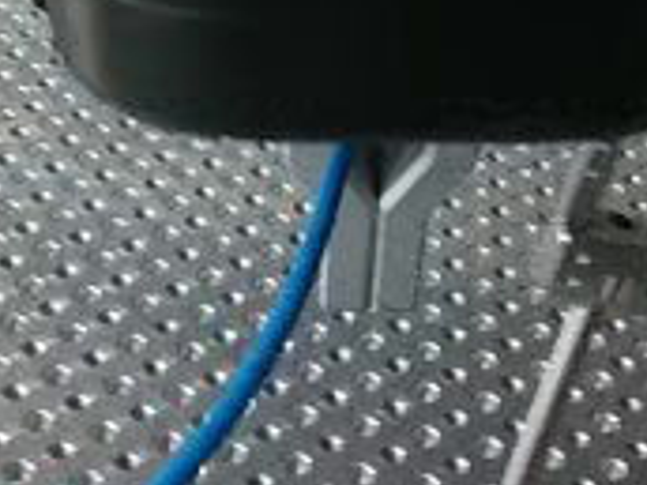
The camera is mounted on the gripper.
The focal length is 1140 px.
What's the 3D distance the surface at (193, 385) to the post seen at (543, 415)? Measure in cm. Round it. Estimated: 12 centimetres.
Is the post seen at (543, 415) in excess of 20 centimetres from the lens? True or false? True
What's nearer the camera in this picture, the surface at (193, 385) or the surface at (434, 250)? Closer: the surface at (193, 385)
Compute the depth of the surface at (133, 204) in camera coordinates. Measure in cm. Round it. I'd say 44 centimetres.
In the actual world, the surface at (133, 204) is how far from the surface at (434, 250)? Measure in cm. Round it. Around 12 centimetres, point to point.
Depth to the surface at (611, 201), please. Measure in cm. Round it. I'd estimate 49 centimetres.
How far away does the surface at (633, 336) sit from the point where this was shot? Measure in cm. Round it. It's about 42 centimetres away.
